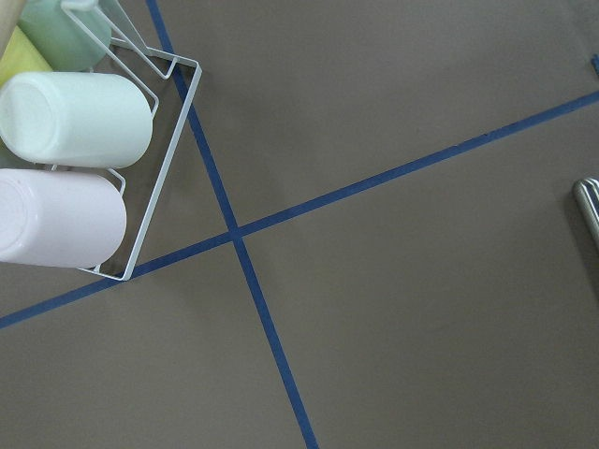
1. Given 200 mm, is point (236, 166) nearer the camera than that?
no
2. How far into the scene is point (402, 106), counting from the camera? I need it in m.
0.435 m
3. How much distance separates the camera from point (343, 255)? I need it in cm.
41.7 cm
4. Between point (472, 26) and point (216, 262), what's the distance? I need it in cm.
35.2 cm
